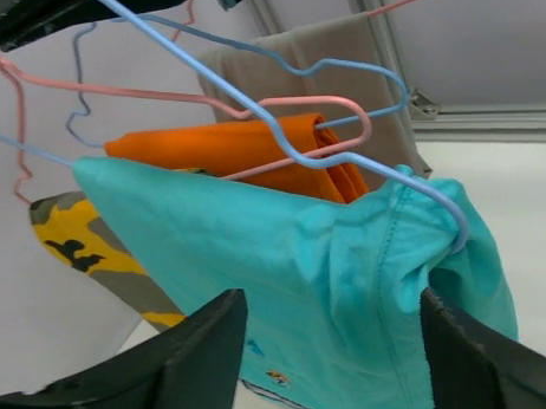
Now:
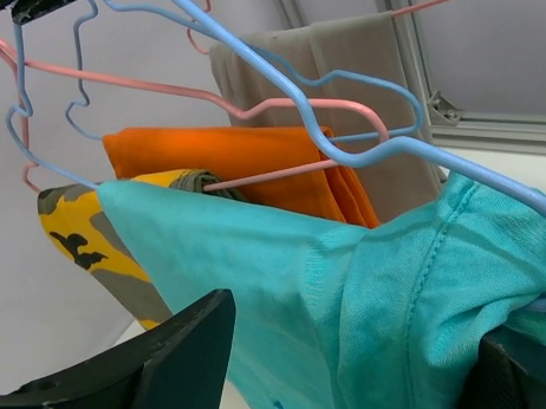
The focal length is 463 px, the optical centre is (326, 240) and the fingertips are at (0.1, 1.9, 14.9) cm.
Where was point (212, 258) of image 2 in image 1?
[207, 231]
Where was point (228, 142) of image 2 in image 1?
[225, 139]
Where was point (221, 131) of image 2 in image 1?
[218, 129]
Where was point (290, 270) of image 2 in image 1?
[282, 240]
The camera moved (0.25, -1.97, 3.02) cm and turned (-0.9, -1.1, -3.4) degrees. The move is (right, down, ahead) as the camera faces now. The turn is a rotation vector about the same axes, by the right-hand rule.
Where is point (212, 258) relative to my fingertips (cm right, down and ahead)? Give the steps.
Match in image 1: (207, 231)
Lens distortion: small
Corrected for the turn = (207, 231) rotated by (0.9, 1.1, 3.4) degrees = (217, 217)
Shift in y = 217 - 258 = -41 px
Pixels from centre = 217 - 240 = -23 px
Depth = (focal length * move down - pixels from centre * move ahead) / shift = (463 * (-1.97) - (-23) * 3.02) / (-41) = (-912.11 - (-69.46)) / (-41) = -842.65 / (-41) = 20.6 cm
Right of the camera = (x - centre x) * depth / focal length = (212 - 326) * 20.6 / 463 = -5.1 cm
Down from the camera = (y - centre y) * depth / focal length = (258 - 240) * 20.6 / 463 = 0.8 cm
Offset = (right, down, depth) - fingertips = (-5.1, 0.8, 20.6) - (0.1, 1.9, 14.9) = (-5.2, -1.1, 5.7) cm
Between the fingers? no
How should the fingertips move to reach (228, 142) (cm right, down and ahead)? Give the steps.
Match in image 1: (225, 139)
Lens distortion: small
Corrected for the turn = (225, 139) rotated by (0.9, 1.1, 3.4) degrees = (240, 126)
Shift in y = 126 - 142 = -16 px
Pixels from centre = 126 - 240 = -114 px
Depth = (focal length * move down - pixels from centre * move ahead) / shift = (463 * (-1.97) - (-114) * 3.02) / (-16) = (-912.11 - (-344.28)) / (-16) = -567.83 / (-16) = 35.5 cm
Right of the camera = (x - centre x) * depth / focal length = (228 - 326) * 35.5 / 463 = -7.5 cm
Down from the camera = (y - centre y) * depth / focal length = (142 - 240) * 35.5 / 463 = -7.5 cm
Offset = (right, down, depth) - fingertips = (-7.5, -7.5, 35.5) - (0.1, 1.9, 14.9) = (-7.6, -9.4, 20.6) cm
Between the fingers? no
